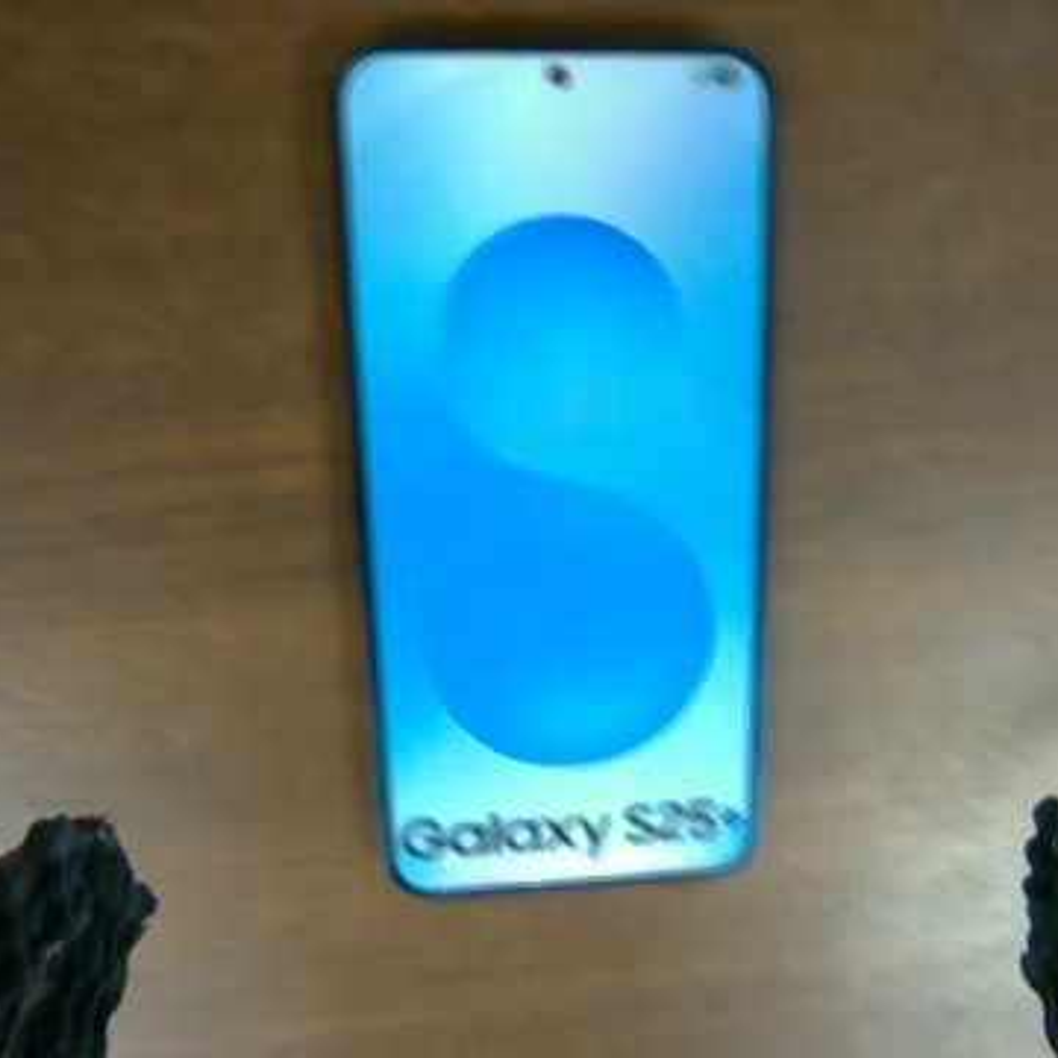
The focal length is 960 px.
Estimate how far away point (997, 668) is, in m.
0.204
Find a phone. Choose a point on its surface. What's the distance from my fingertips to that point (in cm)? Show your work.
Where the fingertips would meet: at (580, 869), depth ≈ 9.5 cm
Phone: at (551, 171), depth ≈ 16.3 cm
Forward = object depth - fingertip depth = 16.3 - 9.5 = 6.8 cm
Right of the fingertips ≈ -0.6 cm
Down from the fingertips ≈ -9.5 cm
Distance = sqrt(forward^2 + right^2 + down^2) = sqrt(6.8^2 + (-0.6)^2 + (-9.5)^2) = 11.7 cm
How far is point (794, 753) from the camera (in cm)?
20.3
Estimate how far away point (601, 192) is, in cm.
16.5
